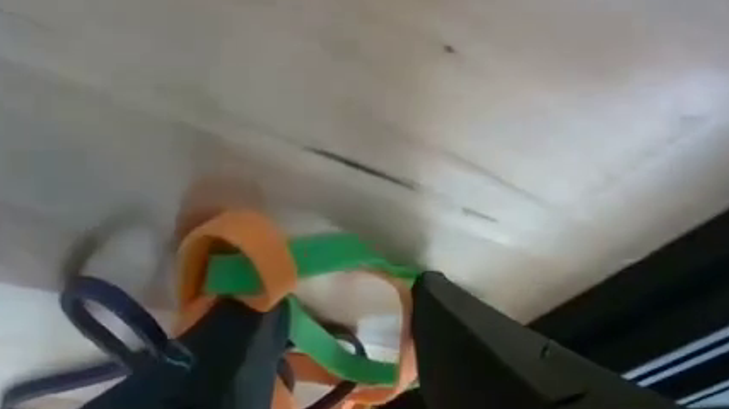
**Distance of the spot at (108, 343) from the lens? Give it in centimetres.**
10.0

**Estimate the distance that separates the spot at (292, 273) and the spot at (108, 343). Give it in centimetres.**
4.0

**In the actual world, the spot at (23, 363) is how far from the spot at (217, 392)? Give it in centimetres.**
7.8

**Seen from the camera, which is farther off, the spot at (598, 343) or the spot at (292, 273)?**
spot at (598, 343)

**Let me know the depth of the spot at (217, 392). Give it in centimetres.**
6.0

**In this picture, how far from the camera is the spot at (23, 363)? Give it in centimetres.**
11.1

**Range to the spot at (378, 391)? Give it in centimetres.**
12.8

